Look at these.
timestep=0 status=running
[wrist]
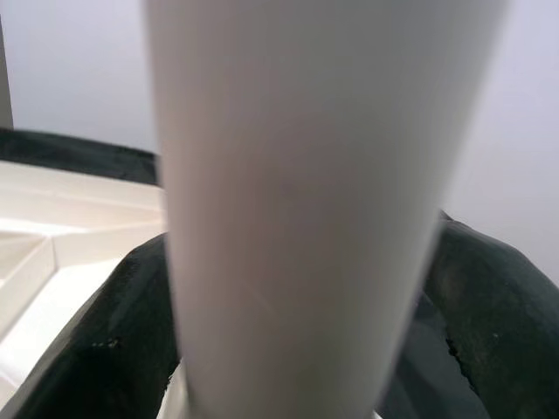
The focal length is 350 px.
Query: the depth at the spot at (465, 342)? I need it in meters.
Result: 0.069m
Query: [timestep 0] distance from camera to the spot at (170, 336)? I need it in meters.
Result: 0.068m
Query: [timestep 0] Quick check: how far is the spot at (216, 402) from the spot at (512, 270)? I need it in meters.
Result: 0.062m
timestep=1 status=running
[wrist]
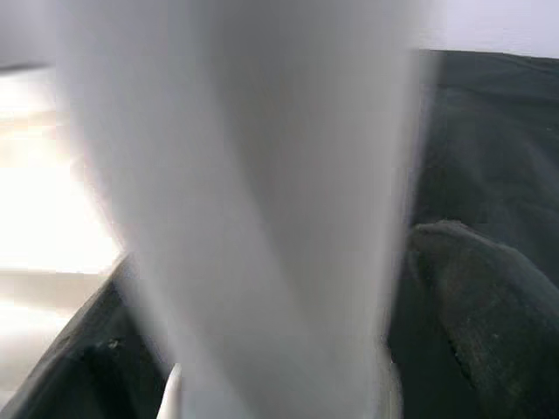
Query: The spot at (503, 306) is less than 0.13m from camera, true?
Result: yep
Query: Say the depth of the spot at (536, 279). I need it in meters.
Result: 0.068m
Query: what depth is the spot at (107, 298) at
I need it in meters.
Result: 0.071m
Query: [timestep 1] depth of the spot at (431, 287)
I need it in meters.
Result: 0.080m
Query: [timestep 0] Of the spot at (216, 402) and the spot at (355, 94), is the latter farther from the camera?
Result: nope
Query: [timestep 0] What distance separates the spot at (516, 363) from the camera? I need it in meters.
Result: 0.059m
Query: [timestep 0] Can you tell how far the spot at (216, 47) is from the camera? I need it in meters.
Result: 0.044m
